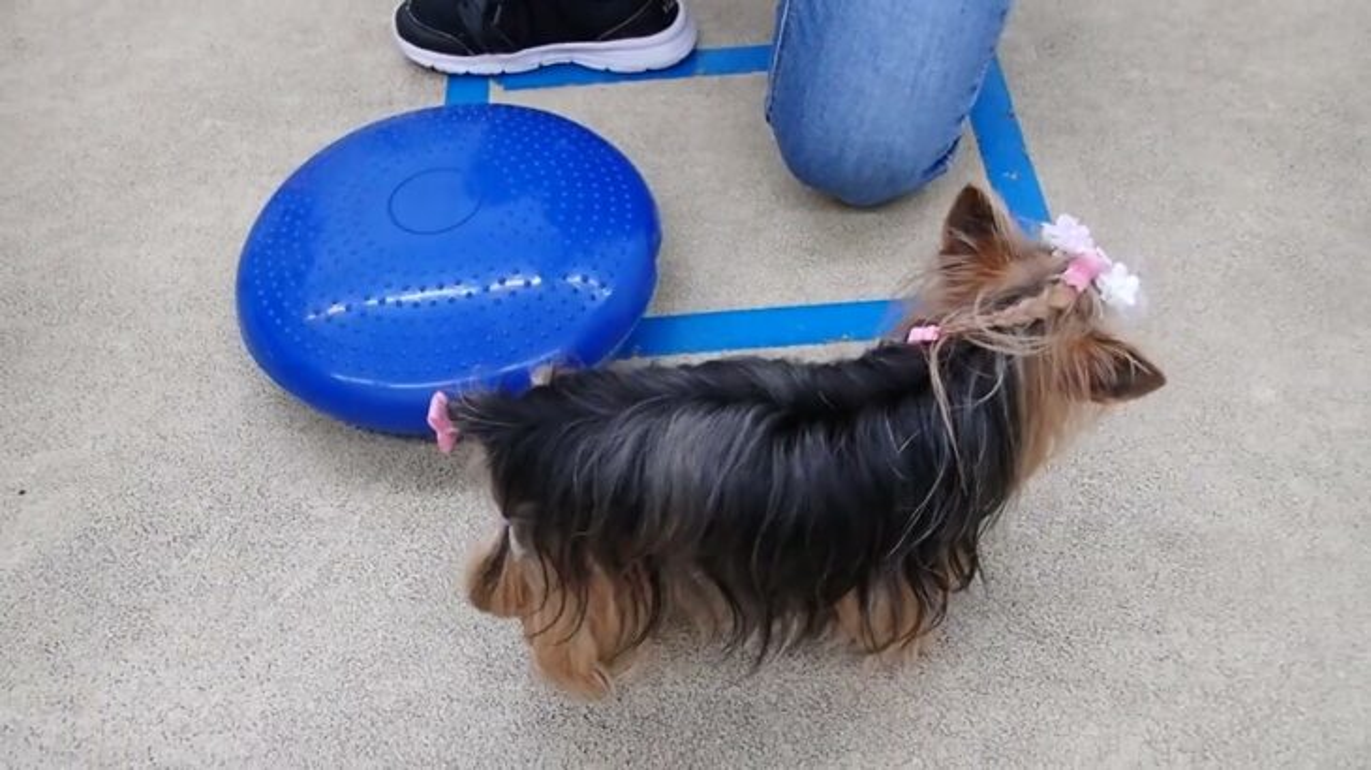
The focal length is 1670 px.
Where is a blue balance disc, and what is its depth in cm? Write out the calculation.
Position in the image: (446, 260)
Opposite edges: (239, 320), (652, 203)
Span in pixels = √((652 − 239)² + (320 − 203)²) = 429 px
Actual span ≈ 34.0 cm
Distance = focal length × actual span / span in pixels = 1670 × 34.0 / 429 = 132.4 cm
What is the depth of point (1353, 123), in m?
1.630
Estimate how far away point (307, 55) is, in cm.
176.8
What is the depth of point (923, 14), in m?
1.383
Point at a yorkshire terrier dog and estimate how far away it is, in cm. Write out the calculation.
Position in the image: (797, 464)
Opposite edges: (470, 594), (1135, 290)
Span in pixels = √((1135 − 470)² + (594 − 290)²) = 731 px
Actual span ≈ 45.1 cm
Distance = focal length × actual span / span in pixels = 1670 × 45.1 / 731 = 103.0 cm
